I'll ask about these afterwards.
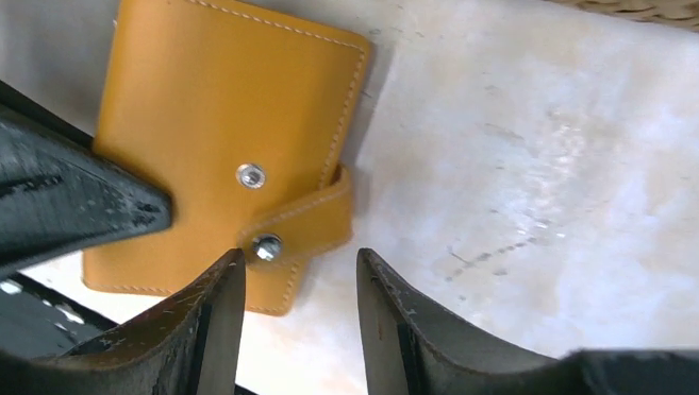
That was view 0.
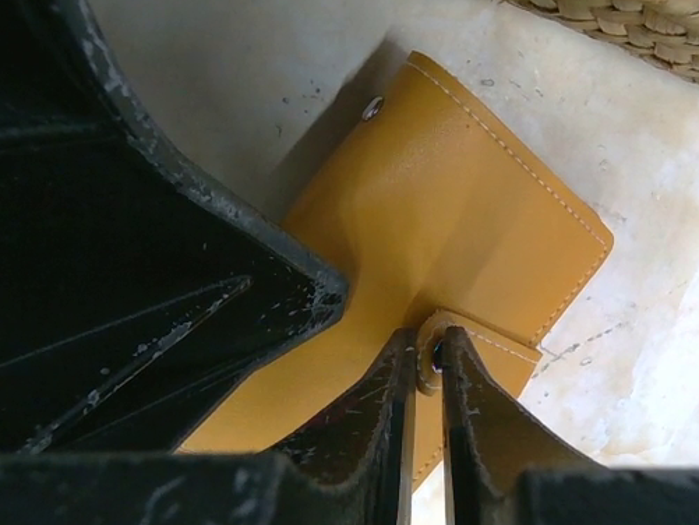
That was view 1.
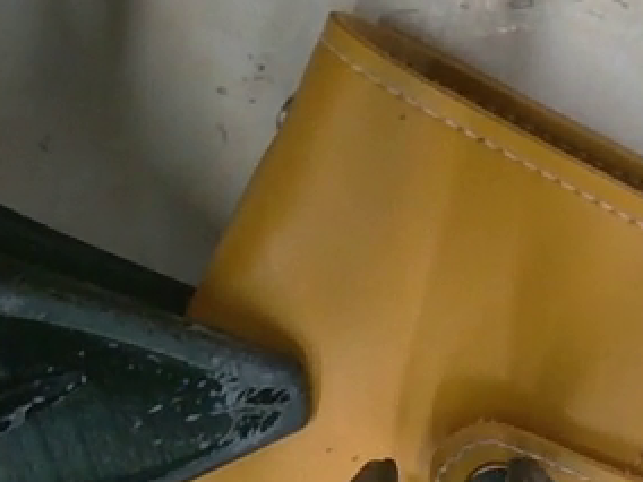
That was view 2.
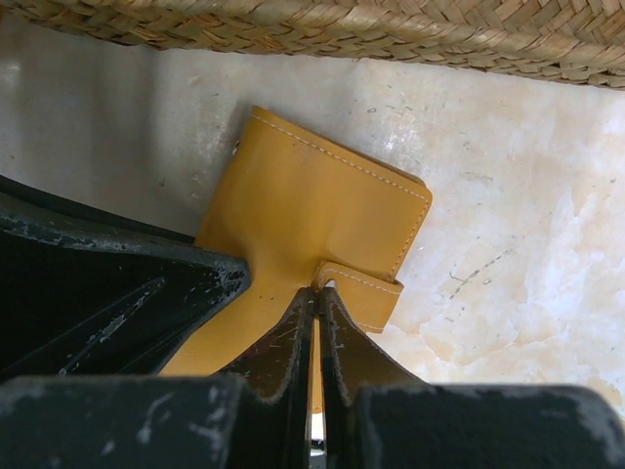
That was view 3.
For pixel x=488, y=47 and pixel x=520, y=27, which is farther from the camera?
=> Pixel x=520, y=27.
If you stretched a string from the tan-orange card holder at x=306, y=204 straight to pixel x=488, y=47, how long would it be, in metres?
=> 0.075 metres.
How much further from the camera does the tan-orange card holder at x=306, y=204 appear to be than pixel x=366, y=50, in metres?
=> 0.021 metres.
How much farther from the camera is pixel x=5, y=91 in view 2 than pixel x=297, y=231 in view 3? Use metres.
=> 0.022 metres.
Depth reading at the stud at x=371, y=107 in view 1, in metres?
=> 0.138 metres.
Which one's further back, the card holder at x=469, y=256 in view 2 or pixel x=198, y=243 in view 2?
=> Pixel x=198, y=243 in view 2.
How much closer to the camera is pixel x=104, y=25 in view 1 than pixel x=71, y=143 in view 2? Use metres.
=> 0.041 metres.
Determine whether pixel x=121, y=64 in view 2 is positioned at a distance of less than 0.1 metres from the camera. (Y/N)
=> N.
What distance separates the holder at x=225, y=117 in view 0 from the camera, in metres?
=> 0.138 metres.
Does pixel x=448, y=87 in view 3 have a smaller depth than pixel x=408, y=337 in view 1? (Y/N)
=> N.
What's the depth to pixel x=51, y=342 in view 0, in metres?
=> 0.200 metres.
